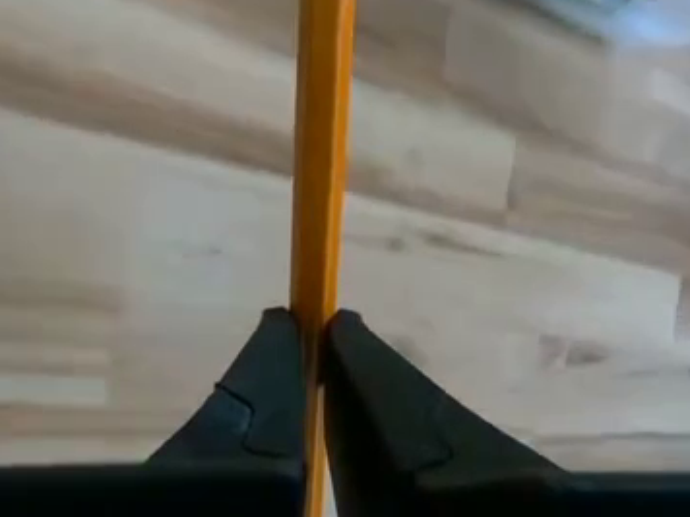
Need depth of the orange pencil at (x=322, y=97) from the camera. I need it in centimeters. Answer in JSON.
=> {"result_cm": 8.7}
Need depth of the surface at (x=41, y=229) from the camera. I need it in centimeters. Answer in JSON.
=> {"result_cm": 18.5}
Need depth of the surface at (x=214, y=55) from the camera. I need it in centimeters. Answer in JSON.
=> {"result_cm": 21.0}
